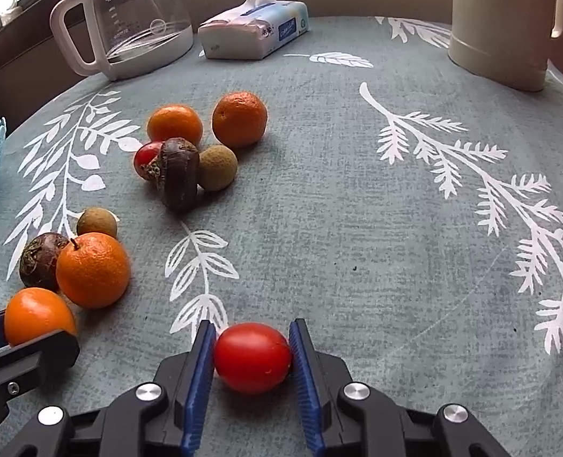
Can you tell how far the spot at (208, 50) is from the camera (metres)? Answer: Close to 0.368 metres.
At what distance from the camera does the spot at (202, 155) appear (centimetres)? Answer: 18.5 centimetres, roughly.
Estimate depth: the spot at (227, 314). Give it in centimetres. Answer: The spot at (227, 314) sits about 14.0 centimetres away.
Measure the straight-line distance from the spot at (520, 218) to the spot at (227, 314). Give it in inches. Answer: About 6.5 inches.
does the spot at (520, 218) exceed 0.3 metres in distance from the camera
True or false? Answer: False.
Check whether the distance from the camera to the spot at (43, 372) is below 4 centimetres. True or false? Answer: False.
